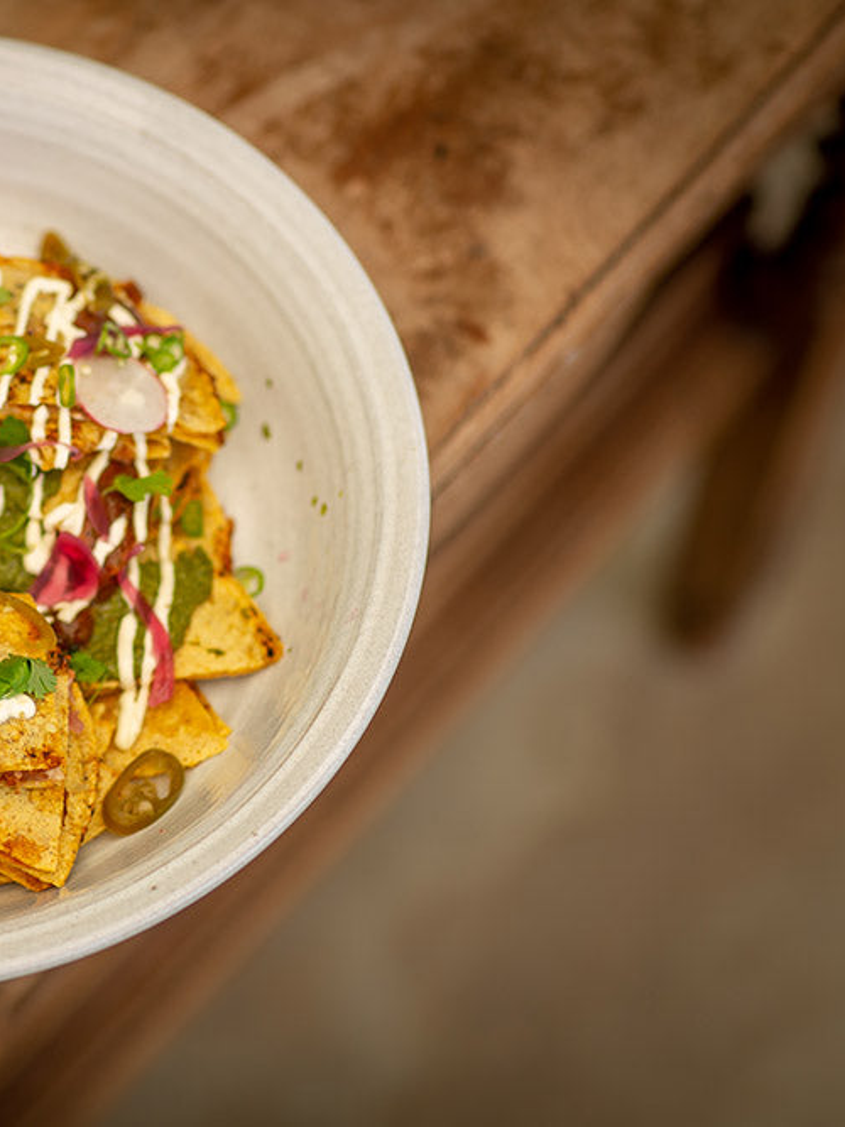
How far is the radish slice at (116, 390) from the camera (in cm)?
71.8
